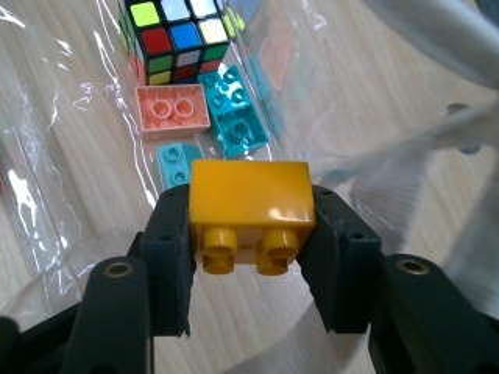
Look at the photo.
Q1. Of the salmon brick at pixel column 172, row 111 and the yellow brick at pixel column 250, row 204, is the yellow brick at pixel column 250, row 204 the one that isn't nearer the camera?
A1. No.

Q2. If a banner gradually covered the image from the bottom up, which of the salmon brick at pixel column 172, row 111 or the yellow brick at pixel column 250, row 204 would be hidden first?
A2. The yellow brick.

Q3. Supposing the image were spun a quarter turn twice, would the salmon brick at pixel column 172, row 111 lie to the left or right of the yellow brick at pixel column 250, row 204?
A3. Right.

Q4. If the arms must not cross, with one working from the image's left and the other from its right, which object goes to the left arm, the yellow brick at pixel column 250, row 204 or the salmon brick at pixel column 172, row 111?
A4. The salmon brick.

Q5. Scanning the photo from top to bottom, do you reach the yellow brick at pixel column 250, row 204 after the salmon brick at pixel column 172, row 111?
A5. Yes.

